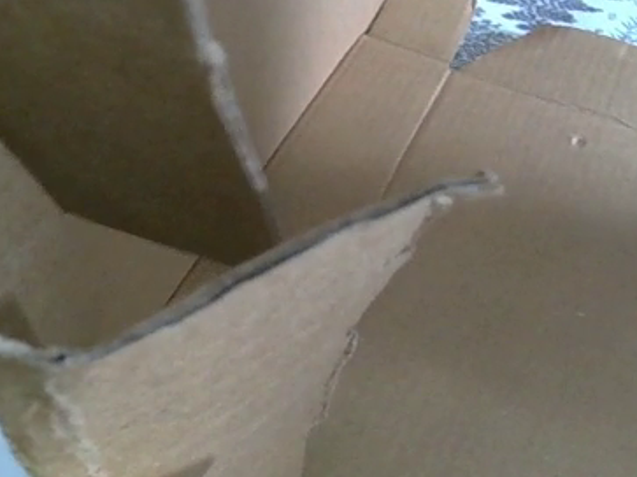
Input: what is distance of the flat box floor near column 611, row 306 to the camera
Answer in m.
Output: 0.205
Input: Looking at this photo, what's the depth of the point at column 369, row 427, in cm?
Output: 17.9
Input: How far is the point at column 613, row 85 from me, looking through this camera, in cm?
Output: 26.1
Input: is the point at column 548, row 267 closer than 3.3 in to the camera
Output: No.
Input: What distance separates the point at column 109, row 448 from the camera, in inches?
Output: 2.8
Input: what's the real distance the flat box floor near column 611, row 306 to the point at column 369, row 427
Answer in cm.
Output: 8.4
